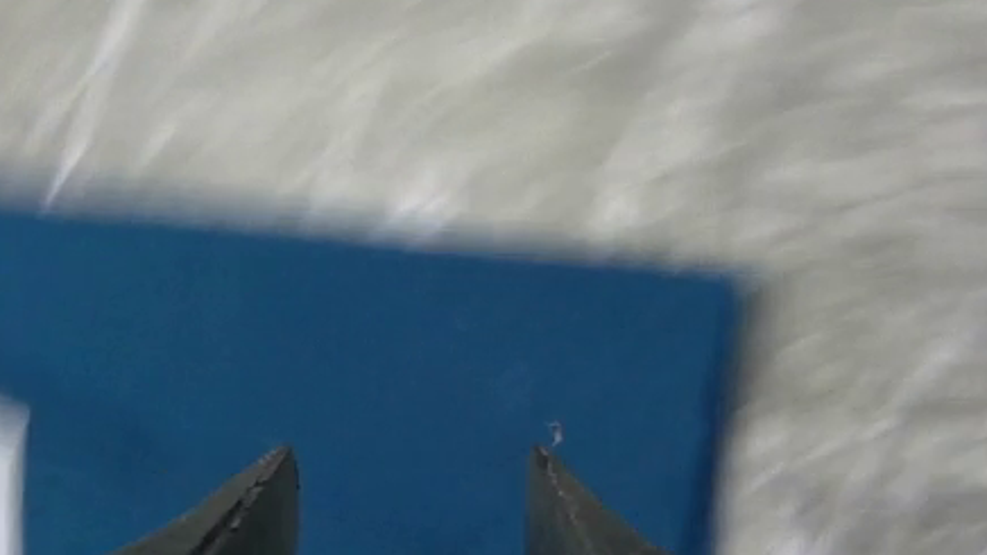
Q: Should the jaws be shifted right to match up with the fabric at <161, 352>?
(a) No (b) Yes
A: (a) No
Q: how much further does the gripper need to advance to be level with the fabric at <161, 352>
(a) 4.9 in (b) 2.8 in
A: (a) 4.9 in
